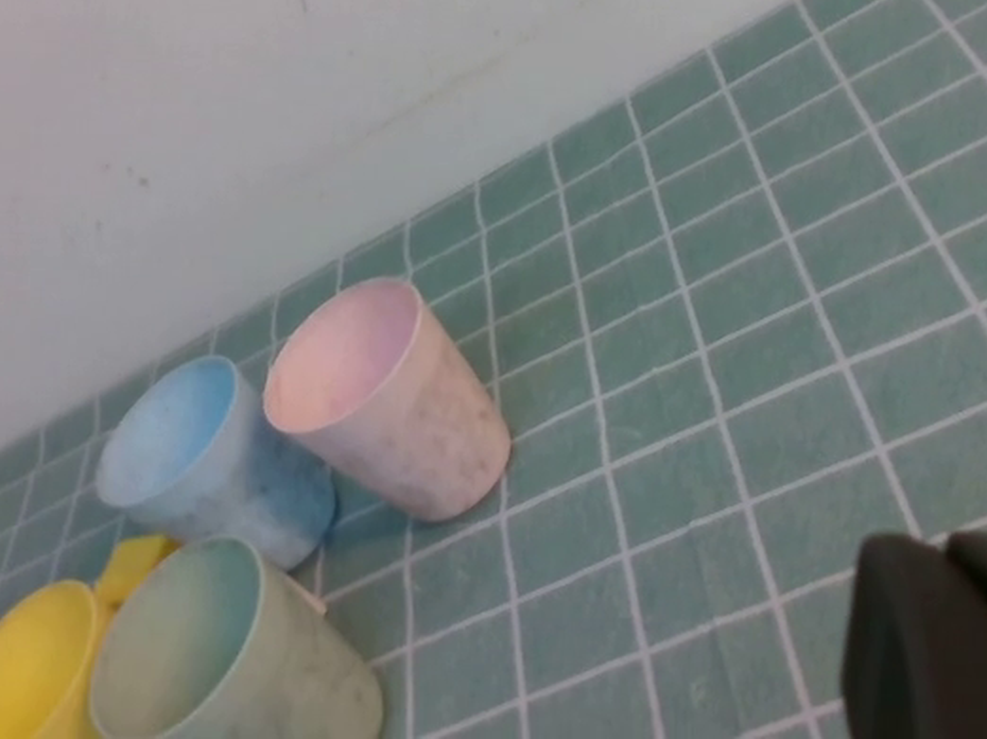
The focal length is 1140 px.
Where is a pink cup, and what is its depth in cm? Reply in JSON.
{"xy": [388, 399], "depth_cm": 41.0}
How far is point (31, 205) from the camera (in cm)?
62.7
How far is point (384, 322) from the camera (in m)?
0.47
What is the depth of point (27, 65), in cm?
57.4
